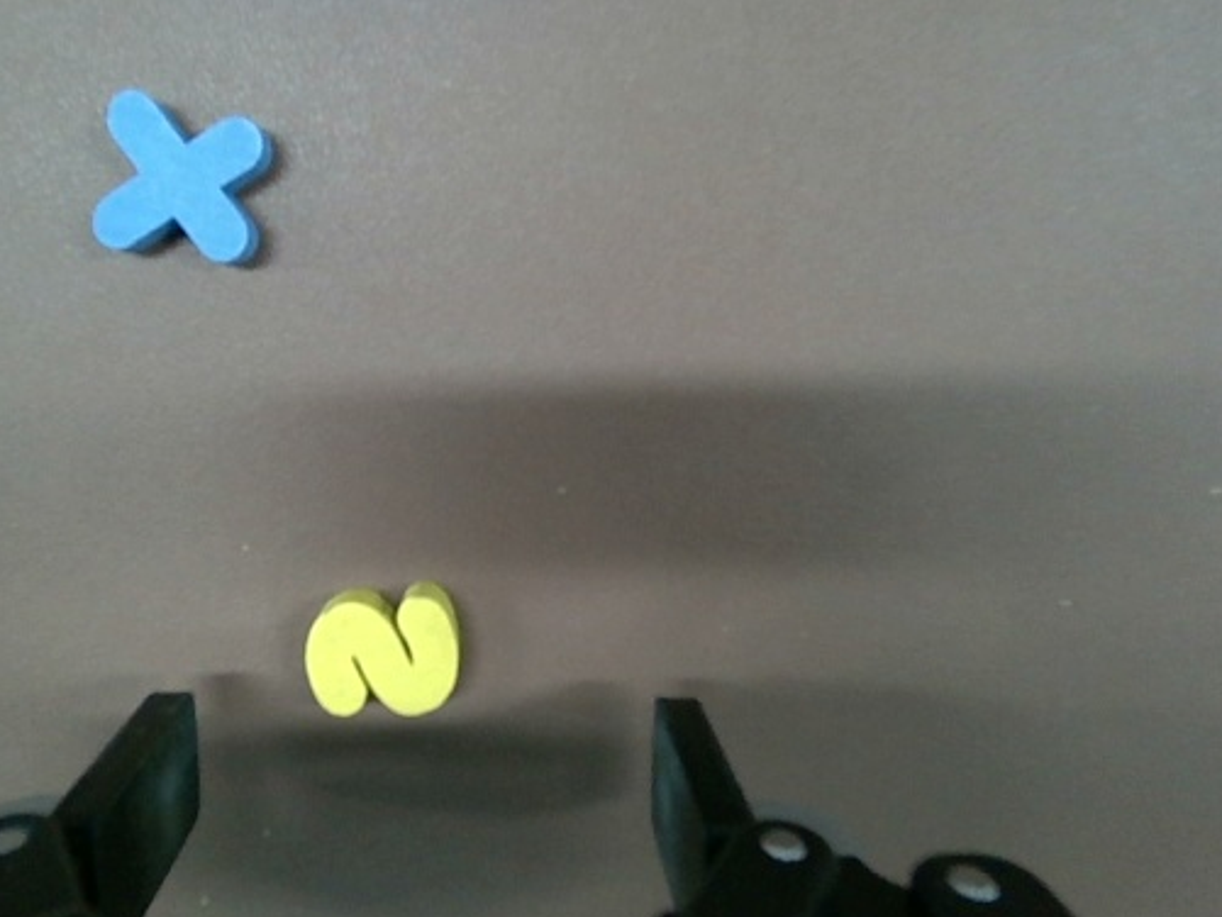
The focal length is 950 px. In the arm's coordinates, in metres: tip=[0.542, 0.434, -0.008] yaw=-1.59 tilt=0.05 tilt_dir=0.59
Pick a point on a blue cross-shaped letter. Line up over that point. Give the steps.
Blue cross-shaped letter: at (186, 184)
Spot straight below the gripper: (431, 732)
Error right in the picture: about -0.035 m
Error up in the picture: about 0.093 m
Picture right, in the arm's axes = (cos(yaw), sin(yaw)) = (cos(-1.59), sin(-1.59)) = (-0.019, -1.000)
Picture up, in the arm's axes = (-sin(yaw), cos(yaw)) = (1.000, -0.019)
Move = error right * picture right + error up * picture up = -0.035 * (-0.019, -1.000) + 0.093 * (1.000, -0.019) = (0.094, 0.033) m
Target = tip + move = (0.542, 0.434) + (0.094, 0.033) = (0.636, 0.467) m
Distance to move = sqrt(0.094^2 + 0.033^2) = 0.100 m
Lined up before moving (within 0.02 m)? 0.100 >= 0.02, so no
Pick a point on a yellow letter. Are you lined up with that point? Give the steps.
Yellow letter: at (367, 647)
Spot straight below the gripper: (431, 732)
Error right in the picture: about -0.008 m
Error up in the picture: about 0.019 m
Picture right, in the arm's axes = (cos(yaw), sin(yaw)) = (cos(-1.59), sin(-1.59)) = (-0.019, -1.000)
Picture up, in the arm's axes = (-sin(yaw), cos(yaw)) = (1.000, -0.019)
Move = error right * picture right + error up * picture up = -0.008 * (-0.019, -1.000) + 0.019 * (1.000, -0.019) = (0.019, 0.008) m
Target = tip + move = (0.542, 0.434) + (0.019, 0.008) = (0.561, 0.442) m
Distance to move = sqrt(0.019^2 + 0.008^2) = 0.021 m
Lined up (within 0.02 m)? 0.021 >= 0.02, so no
